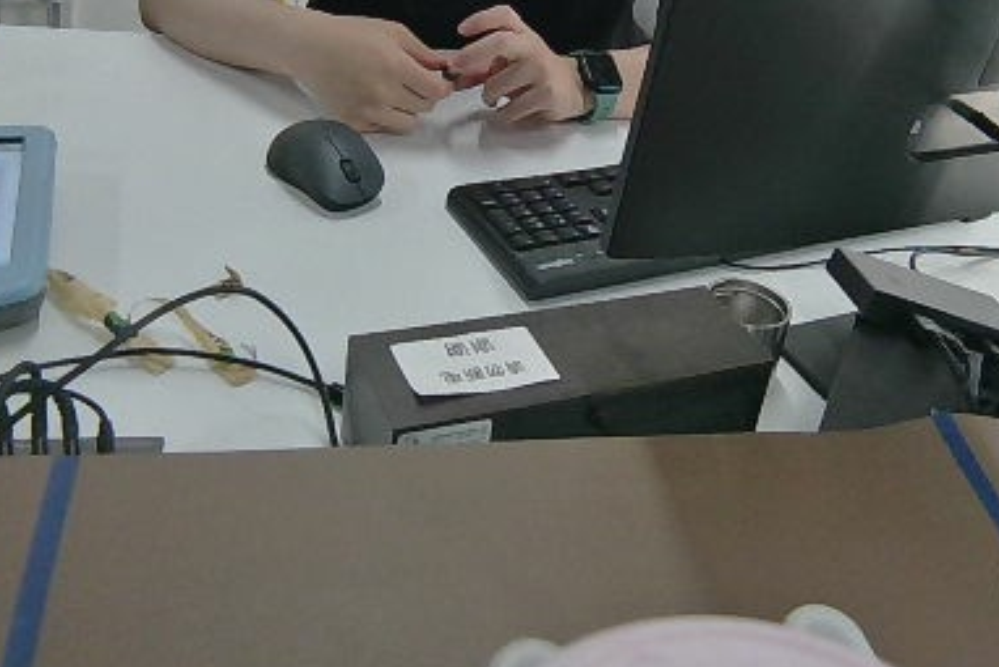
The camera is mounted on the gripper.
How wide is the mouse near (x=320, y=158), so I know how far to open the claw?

62 millimeters

